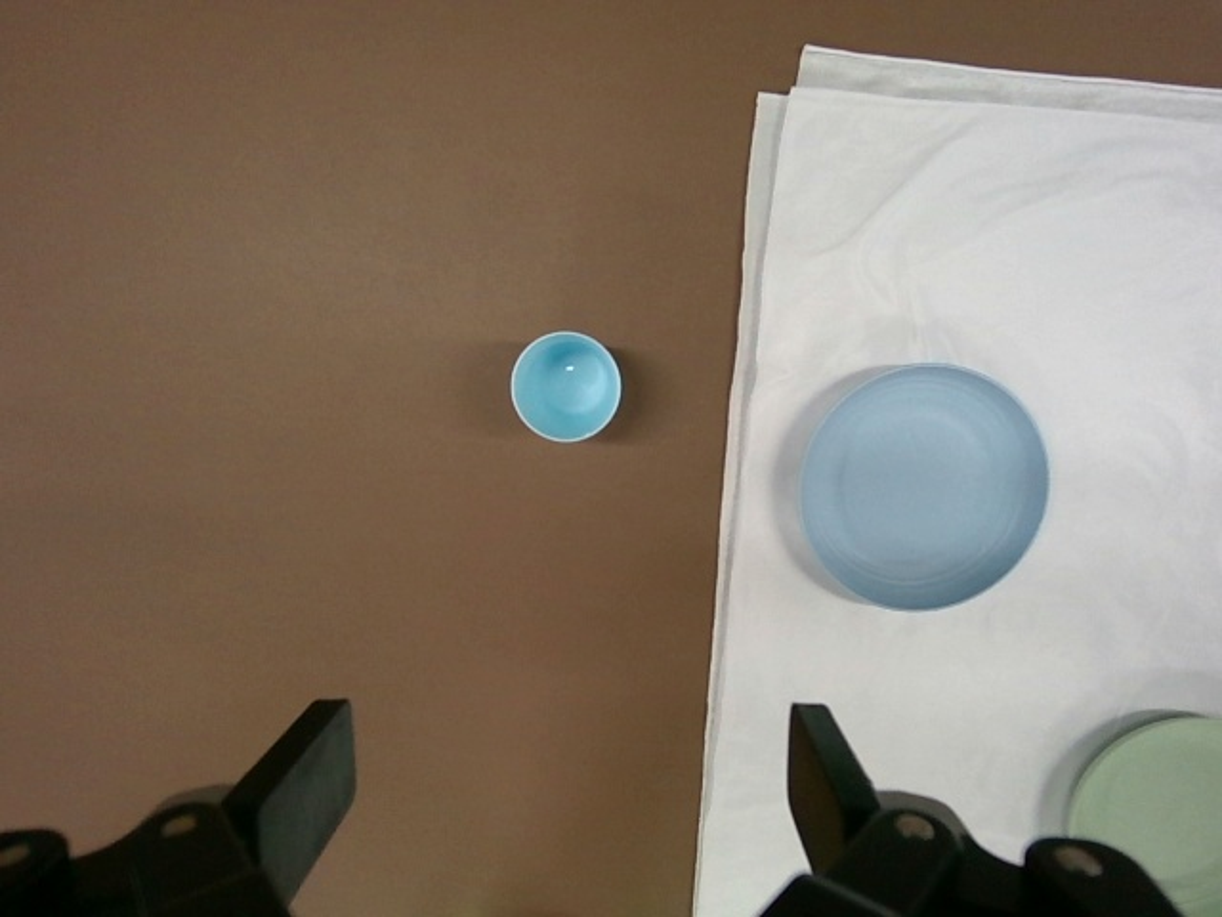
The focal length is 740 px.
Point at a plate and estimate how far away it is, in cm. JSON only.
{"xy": [927, 467], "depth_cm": 59.2}
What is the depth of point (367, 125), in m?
0.565
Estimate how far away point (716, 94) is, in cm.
55.9
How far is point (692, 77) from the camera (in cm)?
55.8
